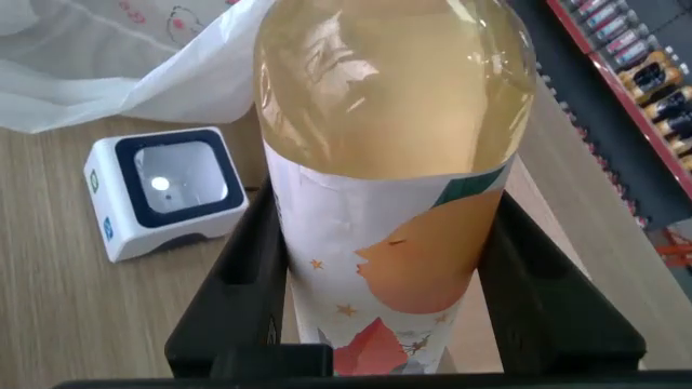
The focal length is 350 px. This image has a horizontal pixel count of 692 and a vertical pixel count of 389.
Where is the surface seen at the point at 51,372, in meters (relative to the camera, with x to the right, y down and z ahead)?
(-0.213, 0.128, 0.253)

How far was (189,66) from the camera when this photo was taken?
0.332 metres

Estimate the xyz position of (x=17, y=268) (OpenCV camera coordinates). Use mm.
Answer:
(-251, 56, 268)

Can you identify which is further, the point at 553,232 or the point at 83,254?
the point at 83,254

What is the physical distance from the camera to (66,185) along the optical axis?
0.311 m

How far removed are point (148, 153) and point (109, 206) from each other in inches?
2.16

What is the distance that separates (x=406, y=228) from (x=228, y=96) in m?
0.381

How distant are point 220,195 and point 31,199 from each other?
151 millimetres

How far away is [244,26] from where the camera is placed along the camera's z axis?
0.344 metres

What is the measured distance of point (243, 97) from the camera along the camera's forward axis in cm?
42.4

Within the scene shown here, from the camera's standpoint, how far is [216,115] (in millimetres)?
422

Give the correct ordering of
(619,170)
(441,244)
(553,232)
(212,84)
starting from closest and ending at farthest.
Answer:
1. (441,244)
2. (553,232)
3. (212,84)
4. (619,170)

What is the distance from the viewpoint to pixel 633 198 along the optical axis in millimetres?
1650

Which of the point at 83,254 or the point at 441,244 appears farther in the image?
the point at 83,254

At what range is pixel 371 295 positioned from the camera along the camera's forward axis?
91 mm

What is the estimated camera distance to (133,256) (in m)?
0.307

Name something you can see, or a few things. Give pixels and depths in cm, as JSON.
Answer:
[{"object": "bottle", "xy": [395, 216], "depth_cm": 7.3}, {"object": "scanner", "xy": [162, 189], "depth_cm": 30.1}, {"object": "bag", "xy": [141, 54], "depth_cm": 41.7}]
